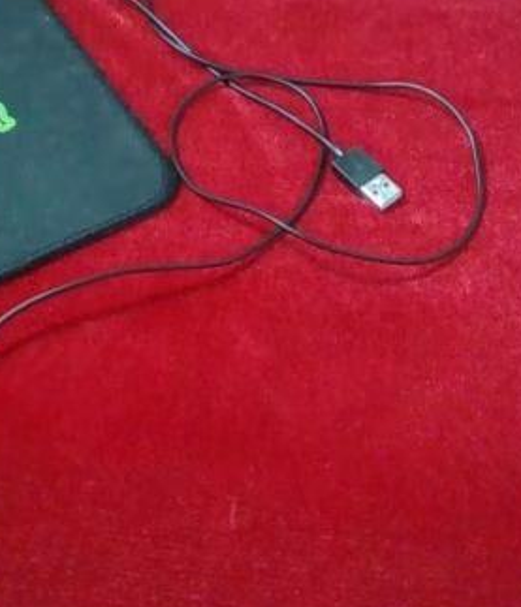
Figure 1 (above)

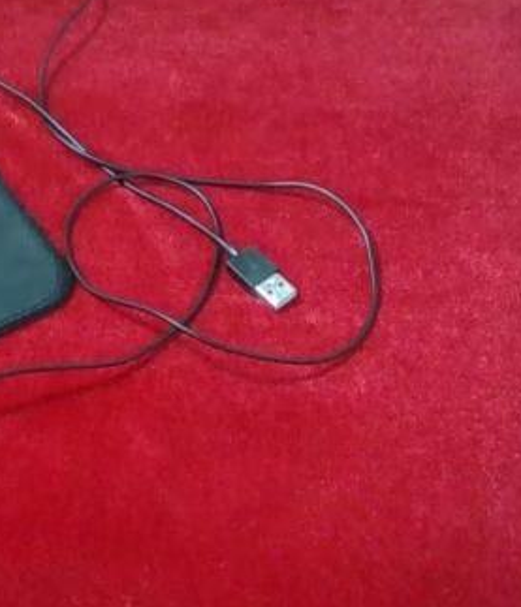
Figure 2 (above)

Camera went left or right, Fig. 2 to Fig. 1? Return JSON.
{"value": "left"}
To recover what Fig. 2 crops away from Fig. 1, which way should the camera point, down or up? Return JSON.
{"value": "down"}
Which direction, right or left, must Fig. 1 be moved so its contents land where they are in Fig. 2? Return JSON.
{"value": "left"}
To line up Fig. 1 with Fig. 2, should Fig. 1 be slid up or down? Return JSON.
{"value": "down"}
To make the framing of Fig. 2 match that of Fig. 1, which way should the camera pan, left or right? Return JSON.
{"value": "left"}
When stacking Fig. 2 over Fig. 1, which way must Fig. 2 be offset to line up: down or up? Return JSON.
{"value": "up"}
